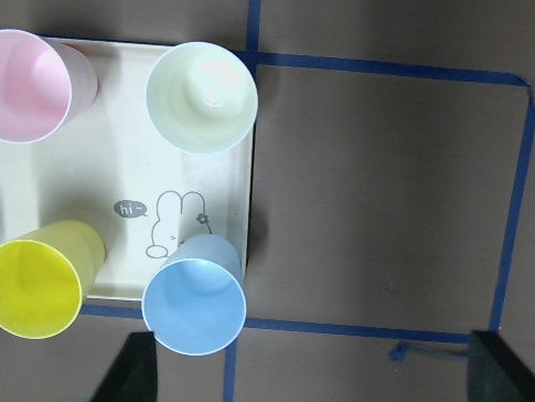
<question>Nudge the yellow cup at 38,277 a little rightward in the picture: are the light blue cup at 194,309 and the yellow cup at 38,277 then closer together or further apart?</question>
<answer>Closer together.</answer>
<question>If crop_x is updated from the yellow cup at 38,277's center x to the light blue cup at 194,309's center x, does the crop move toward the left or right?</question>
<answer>Right.</answer>
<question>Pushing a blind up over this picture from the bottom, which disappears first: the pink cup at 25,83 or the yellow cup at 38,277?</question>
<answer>The yellow cup.</answer>
